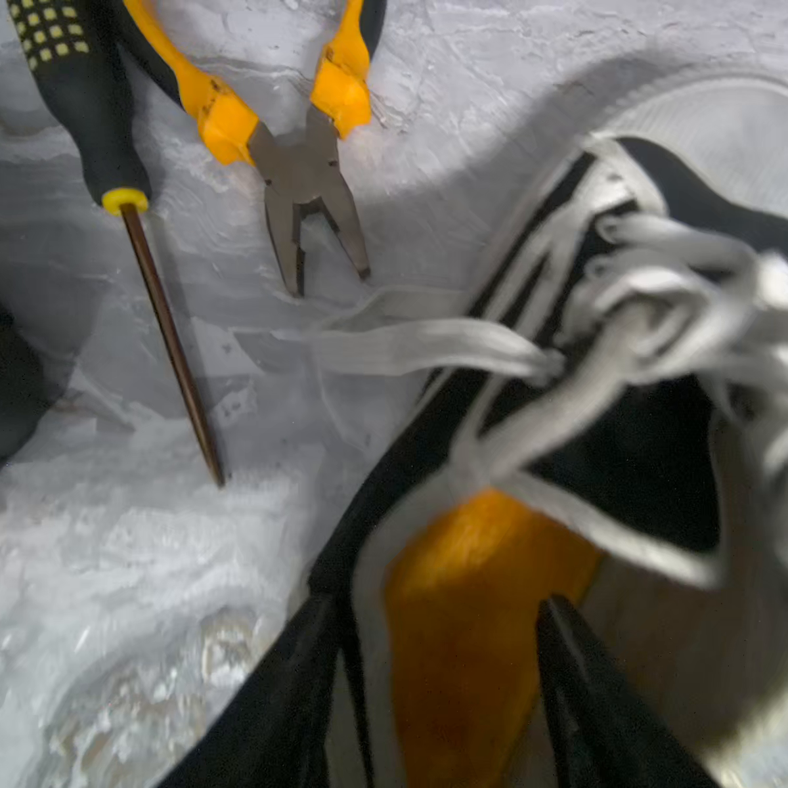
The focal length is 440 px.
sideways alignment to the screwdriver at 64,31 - left: 121 mm
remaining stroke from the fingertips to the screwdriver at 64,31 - 112 mm
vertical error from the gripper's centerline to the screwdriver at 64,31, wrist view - up: 116 mm
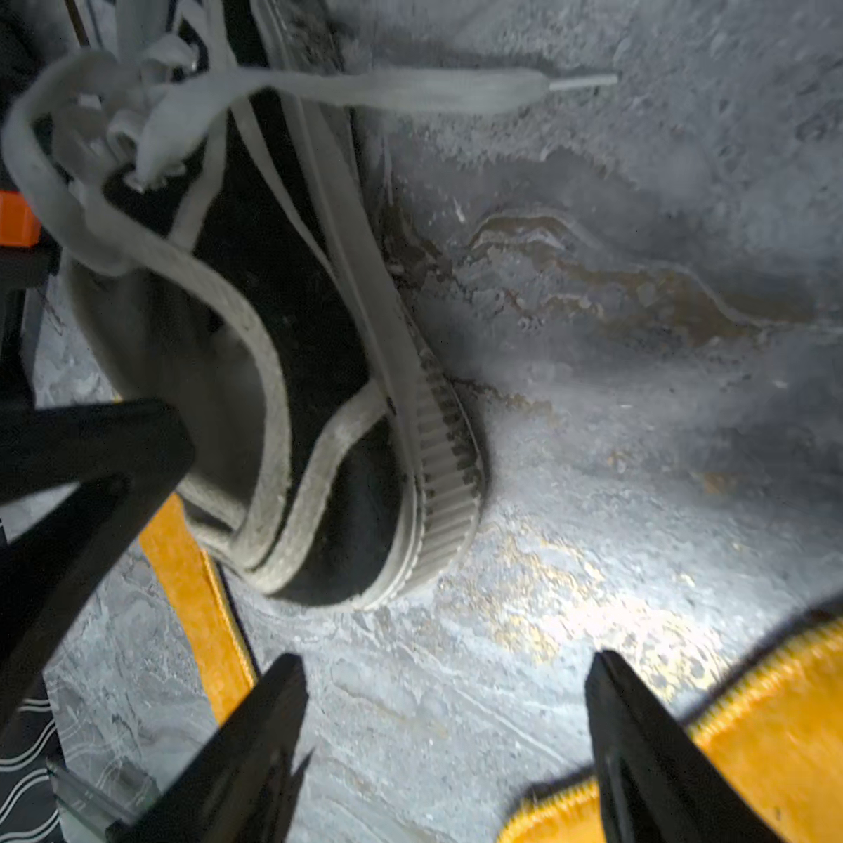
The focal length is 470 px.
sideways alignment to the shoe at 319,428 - left: 37 mm
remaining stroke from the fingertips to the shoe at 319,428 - 51 mm
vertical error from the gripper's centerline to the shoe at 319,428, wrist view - up: 26 mm
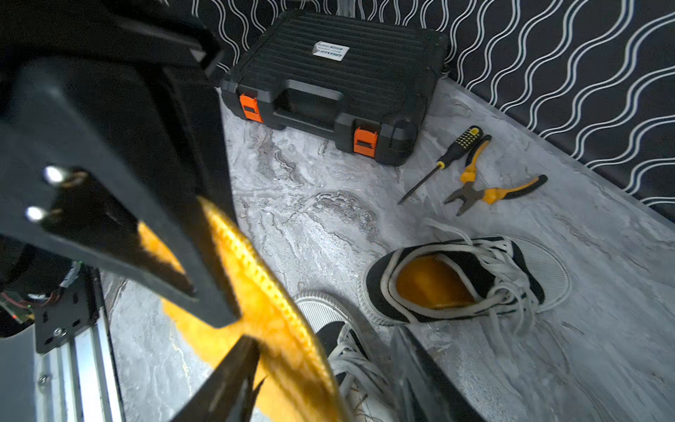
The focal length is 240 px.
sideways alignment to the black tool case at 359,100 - right: 50 mm
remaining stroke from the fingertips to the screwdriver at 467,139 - 337 mm
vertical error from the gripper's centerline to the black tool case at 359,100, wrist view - up: 60 mm
